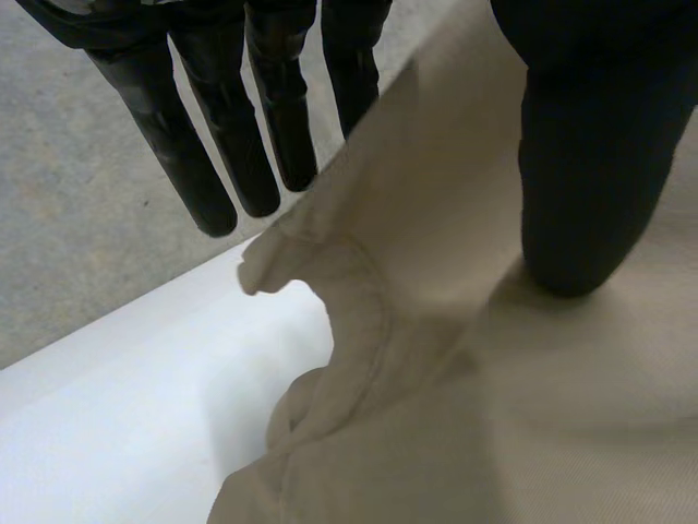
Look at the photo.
**the depth at the spot at pixel 84,445?**
28.1 centimetres

**Using depth, how far is the spot at pixel 400,52 from the spot at pixel 94,365?**
56.2 centimetres

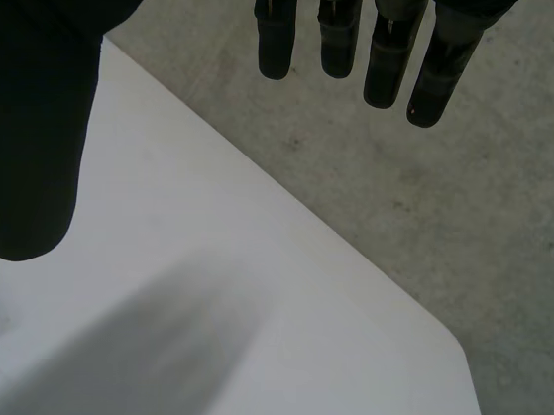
**the depth at the spot at pixel 532,36?**
54.5 centimetres

**Using depth, how far is the spot at pixel 243,111 from the spot at pixel 149,346?**
49.4 centimetres

